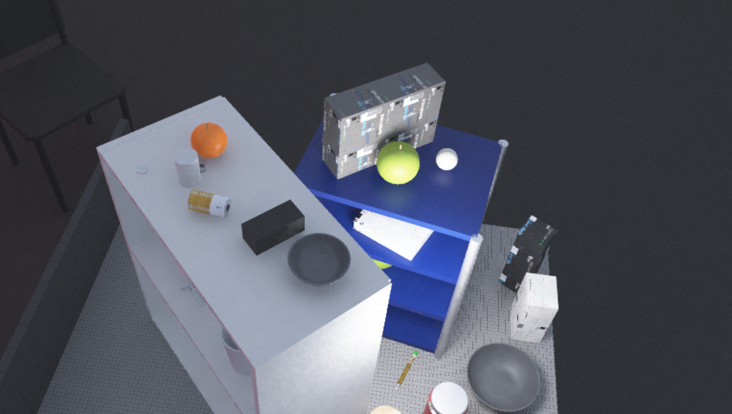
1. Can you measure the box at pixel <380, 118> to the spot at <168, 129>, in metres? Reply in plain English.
0.38 m
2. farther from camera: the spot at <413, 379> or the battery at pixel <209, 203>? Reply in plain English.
My answer is the spot at <413, 379>.
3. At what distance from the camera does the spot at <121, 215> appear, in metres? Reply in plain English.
It's about 1.34 m away.
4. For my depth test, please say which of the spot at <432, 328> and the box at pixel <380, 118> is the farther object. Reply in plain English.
The spot at <432, 328> is deeper.
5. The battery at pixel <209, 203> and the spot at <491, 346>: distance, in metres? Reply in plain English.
Roughly 0.81 m.
